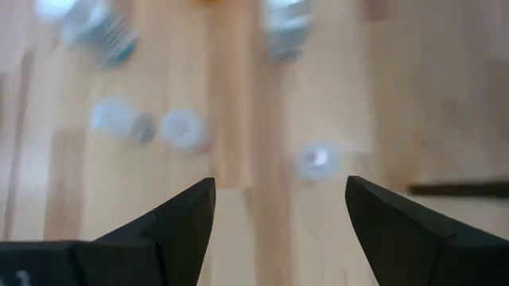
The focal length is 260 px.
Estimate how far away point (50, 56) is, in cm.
29.9
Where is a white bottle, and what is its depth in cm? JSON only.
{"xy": [117, 119], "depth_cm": 22.0}
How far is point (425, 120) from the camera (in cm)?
26.5
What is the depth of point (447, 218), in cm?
6.9
